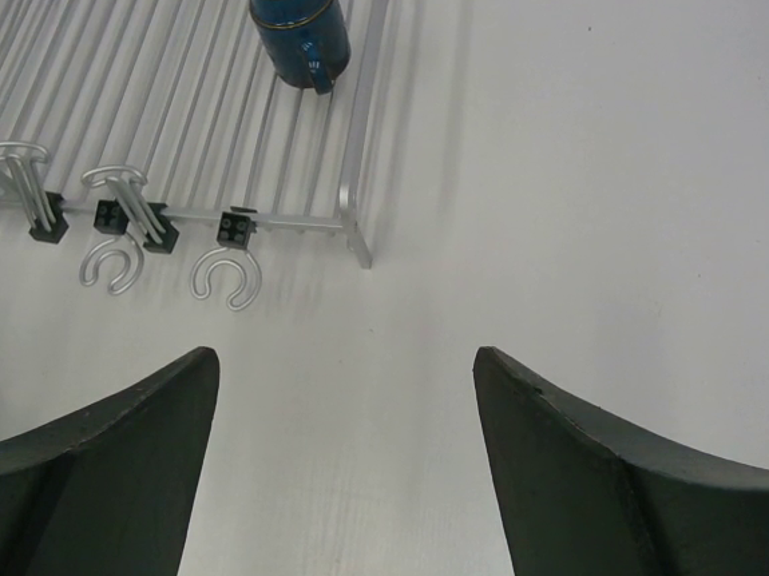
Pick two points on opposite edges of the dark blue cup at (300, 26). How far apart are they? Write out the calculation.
Real size ≈ 6.2 cm
Edges: (261, 37), (342, 15)
Size in pixels = sqrt((342 - 261)^2 + (37 - 15)^2) = 84 px
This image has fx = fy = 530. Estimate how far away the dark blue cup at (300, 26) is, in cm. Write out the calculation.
Depth = focal length * real size / size in pixels = 530 * 6.2 / 84 = 39.1 cm
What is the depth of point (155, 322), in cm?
42.0
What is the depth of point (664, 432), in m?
0.337
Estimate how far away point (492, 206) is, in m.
0.411
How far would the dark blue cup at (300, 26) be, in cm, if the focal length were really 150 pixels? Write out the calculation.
Depth = focal length * real size / size in pixels = 150 * 6.2 / 84 = 11.1 cm
